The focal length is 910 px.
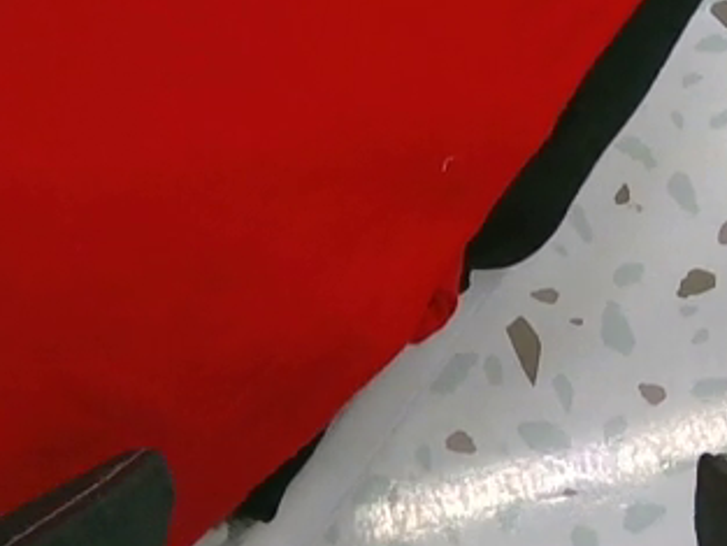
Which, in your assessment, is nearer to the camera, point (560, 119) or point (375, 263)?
point (375, 263)

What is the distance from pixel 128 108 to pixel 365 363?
0.069m

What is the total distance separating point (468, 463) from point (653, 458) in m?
0.072

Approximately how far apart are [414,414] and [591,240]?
103 millimetres

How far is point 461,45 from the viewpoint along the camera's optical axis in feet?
0.704

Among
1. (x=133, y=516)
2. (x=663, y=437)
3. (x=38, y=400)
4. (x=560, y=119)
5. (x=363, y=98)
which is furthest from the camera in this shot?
(x=663, y=437)

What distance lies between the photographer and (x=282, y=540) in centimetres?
21.5

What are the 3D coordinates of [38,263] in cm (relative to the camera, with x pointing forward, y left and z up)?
(17.4, 5.9, 0.1)

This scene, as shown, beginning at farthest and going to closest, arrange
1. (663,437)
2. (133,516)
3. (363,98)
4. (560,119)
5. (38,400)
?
(663,437)
(560,119)
(363,98)
(38,400)
(133,516)

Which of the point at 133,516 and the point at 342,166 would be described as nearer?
the point at 133,516

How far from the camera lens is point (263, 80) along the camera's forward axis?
19.7cm

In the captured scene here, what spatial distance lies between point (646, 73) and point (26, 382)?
177 mm

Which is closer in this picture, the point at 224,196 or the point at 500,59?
the point at 224,196

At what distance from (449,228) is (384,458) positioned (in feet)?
0.500

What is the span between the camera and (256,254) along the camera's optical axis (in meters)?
0.181

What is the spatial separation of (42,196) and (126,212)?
1.5 centimetres

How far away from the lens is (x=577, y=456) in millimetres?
329

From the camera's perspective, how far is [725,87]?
394 mm

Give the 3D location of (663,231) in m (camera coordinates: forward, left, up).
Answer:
(0.366, -0.124, 0.018)

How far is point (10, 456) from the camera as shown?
0.174 metres

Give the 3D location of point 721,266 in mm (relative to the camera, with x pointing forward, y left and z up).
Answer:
(362, -148, 3)

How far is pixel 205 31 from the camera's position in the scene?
0.657 ft

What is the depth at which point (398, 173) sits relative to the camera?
0.194m
